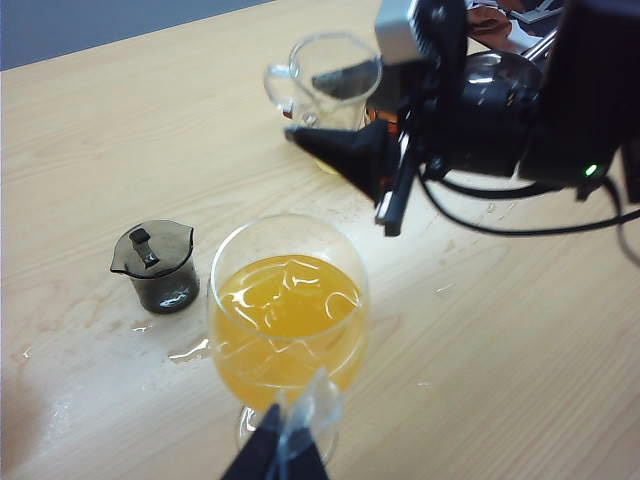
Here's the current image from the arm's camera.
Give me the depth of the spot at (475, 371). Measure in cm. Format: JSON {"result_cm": 37.7}
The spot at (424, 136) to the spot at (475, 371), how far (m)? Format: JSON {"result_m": 0.208}
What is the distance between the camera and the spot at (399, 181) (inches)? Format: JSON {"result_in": 10.8}
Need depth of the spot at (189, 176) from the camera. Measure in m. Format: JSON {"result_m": 0.499}
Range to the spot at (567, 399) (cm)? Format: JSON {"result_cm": 36.8}
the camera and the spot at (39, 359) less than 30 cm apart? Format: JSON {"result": false}
